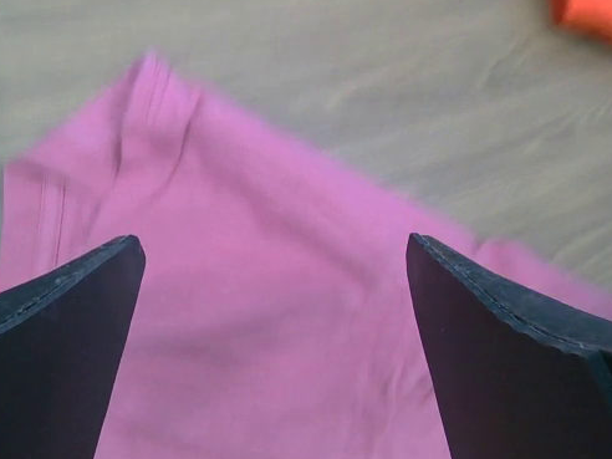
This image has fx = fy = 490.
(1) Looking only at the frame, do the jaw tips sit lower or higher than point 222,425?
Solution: higher
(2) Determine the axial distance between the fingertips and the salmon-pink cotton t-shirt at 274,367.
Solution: 13 mm
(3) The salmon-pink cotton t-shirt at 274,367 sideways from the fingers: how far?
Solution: 5 mm left
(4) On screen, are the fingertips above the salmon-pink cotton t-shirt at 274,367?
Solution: yes
